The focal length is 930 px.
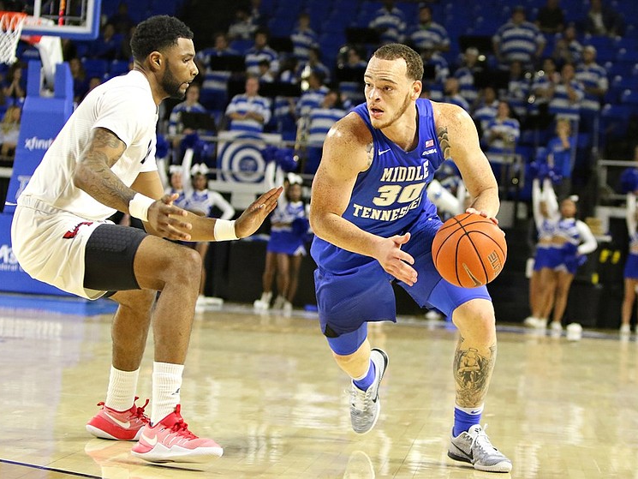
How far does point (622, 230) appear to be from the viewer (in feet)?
44.7

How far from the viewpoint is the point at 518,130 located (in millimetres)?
14273

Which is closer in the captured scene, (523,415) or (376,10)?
(523,415)

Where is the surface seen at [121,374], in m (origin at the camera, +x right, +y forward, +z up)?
(-0.90, 4.21, -0.61)

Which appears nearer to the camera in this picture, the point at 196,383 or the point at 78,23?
the point at 196,383

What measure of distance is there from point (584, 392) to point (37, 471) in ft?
14.0

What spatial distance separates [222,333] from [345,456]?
5.11 m

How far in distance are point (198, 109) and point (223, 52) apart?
6.80 ft

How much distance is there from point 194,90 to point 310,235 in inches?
132

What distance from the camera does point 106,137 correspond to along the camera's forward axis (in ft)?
11.8

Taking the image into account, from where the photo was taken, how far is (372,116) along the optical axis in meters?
4.10

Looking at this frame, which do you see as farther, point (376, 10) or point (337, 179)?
point (376, 10)

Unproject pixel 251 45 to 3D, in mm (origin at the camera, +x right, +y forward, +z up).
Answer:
(-1264, 17285, 3616)

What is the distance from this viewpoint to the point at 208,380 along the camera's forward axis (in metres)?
5.96

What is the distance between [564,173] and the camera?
13833 millimetres

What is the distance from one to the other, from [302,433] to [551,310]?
9248 mm

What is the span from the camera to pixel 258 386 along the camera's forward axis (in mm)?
5840

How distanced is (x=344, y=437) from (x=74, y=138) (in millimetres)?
1897

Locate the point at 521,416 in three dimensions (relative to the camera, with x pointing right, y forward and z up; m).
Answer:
(1.17, 5.33, -1.02)

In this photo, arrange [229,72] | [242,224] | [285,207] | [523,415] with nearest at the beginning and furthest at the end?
[242,224] → [523,415] → [285,207] → [229,72]

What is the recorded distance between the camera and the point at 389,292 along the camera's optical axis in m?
4.42

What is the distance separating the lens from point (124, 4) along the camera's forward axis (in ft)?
58.4

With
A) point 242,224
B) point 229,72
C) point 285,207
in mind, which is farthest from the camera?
point 229,72
